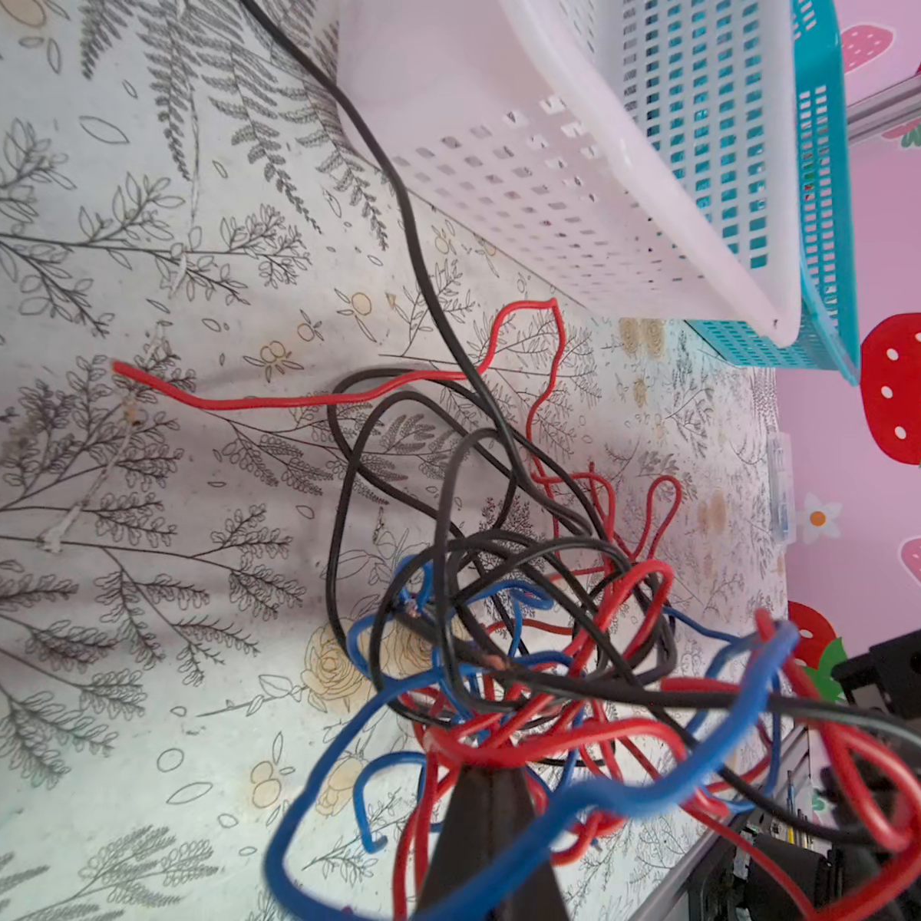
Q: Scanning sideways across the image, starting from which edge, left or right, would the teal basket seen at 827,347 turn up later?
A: Left
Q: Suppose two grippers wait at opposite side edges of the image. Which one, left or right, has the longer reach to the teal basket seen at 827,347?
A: Left
